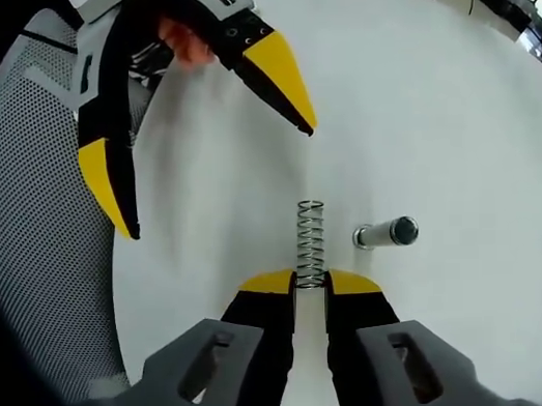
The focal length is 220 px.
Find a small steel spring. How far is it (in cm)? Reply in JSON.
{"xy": [312, 232], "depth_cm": 12.9}
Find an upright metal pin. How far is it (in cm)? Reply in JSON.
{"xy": [387, 232], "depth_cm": 8.5}
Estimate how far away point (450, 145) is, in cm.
15.5
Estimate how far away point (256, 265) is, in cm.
12.6
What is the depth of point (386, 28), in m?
0.21
